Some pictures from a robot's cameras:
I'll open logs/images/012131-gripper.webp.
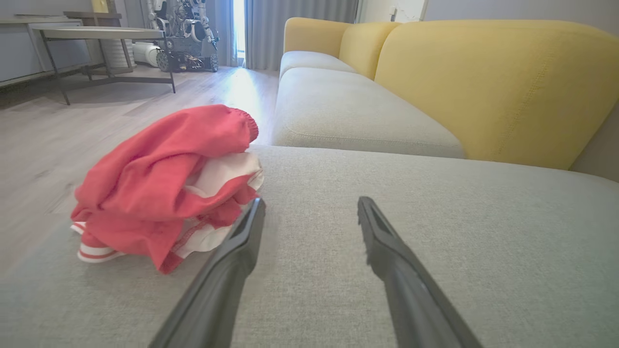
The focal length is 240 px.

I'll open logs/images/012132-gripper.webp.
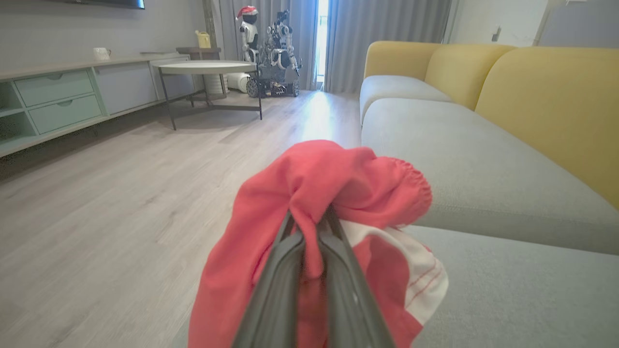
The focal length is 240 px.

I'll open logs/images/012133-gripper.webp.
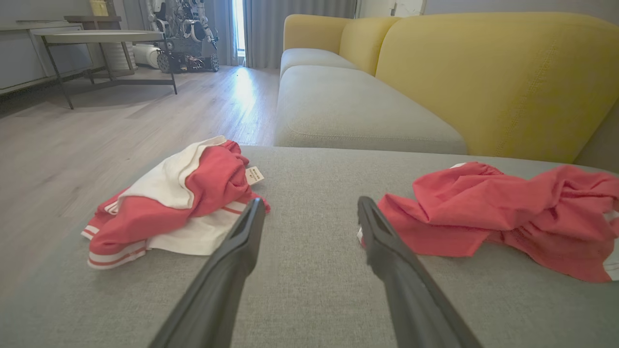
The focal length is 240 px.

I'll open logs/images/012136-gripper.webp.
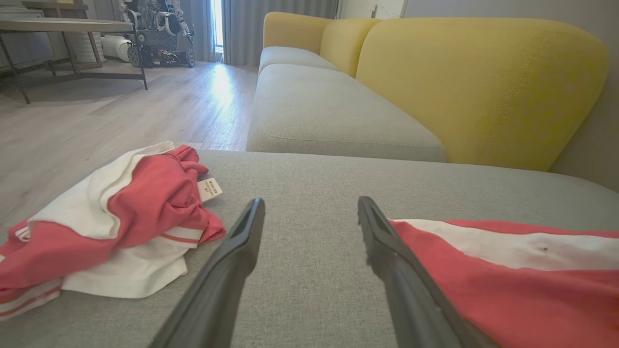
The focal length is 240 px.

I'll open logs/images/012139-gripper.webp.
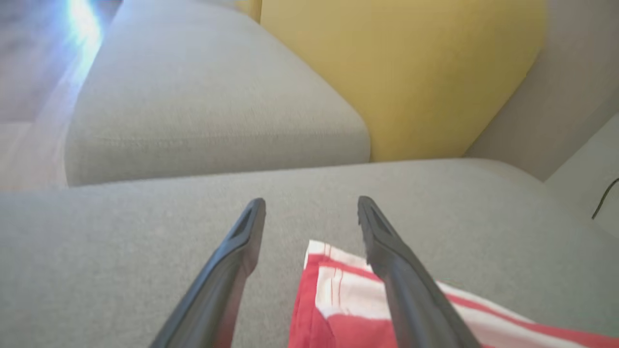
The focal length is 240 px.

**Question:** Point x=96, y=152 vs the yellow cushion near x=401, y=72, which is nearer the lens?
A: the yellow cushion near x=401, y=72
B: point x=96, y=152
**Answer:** B

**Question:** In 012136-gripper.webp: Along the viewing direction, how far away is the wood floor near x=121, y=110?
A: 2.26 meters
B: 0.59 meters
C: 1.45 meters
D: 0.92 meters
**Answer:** C

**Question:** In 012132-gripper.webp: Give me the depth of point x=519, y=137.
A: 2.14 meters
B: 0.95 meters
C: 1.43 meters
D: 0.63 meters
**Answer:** B

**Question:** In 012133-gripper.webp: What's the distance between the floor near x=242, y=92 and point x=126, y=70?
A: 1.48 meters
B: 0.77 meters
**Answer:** A

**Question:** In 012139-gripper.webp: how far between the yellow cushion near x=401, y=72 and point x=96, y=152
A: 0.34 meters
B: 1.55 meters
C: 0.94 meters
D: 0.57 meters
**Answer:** D

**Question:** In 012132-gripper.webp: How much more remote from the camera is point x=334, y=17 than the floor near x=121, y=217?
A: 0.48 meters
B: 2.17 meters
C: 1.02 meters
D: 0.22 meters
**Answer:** B

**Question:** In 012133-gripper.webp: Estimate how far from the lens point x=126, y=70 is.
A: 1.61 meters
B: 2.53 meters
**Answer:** B

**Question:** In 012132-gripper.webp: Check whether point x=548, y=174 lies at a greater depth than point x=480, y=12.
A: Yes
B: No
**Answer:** B

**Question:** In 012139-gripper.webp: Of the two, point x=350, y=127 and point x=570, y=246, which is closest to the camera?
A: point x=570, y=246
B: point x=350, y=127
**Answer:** A

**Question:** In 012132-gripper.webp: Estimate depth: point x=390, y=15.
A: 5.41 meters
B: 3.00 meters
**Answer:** B

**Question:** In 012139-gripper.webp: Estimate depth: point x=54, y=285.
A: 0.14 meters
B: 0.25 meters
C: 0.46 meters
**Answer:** A

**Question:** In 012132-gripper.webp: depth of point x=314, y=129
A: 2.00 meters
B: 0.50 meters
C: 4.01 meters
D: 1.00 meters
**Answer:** A

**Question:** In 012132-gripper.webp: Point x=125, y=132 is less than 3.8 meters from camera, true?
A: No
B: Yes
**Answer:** B

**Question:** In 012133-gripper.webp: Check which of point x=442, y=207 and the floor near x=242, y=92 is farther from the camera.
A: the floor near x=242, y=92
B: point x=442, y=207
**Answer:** A

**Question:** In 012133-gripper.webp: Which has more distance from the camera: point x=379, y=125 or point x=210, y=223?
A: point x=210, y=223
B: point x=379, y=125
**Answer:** B

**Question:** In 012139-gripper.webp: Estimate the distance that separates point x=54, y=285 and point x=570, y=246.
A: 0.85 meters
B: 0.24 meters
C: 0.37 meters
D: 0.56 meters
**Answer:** D

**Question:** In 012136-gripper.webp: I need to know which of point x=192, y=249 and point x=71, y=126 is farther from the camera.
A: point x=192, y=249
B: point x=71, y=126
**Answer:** B

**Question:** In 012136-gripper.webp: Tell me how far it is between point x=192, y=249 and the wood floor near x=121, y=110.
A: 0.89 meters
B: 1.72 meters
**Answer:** B

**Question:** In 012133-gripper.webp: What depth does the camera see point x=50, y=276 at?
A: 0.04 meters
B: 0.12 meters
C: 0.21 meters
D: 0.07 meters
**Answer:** C

